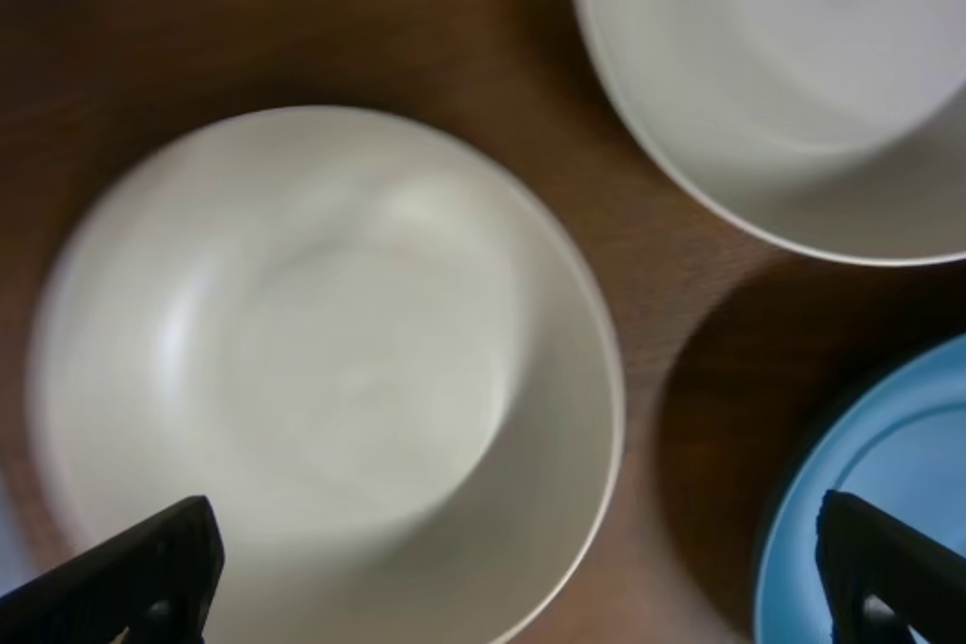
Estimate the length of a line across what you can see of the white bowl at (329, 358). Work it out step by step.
Physical size ≈ 20.1 cm
Edges: (32, 376), (620, 376)
Size in the image = 620 − 32 = 588 px
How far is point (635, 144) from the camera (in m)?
0.231
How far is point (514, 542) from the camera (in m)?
0.241
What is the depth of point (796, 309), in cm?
23.3
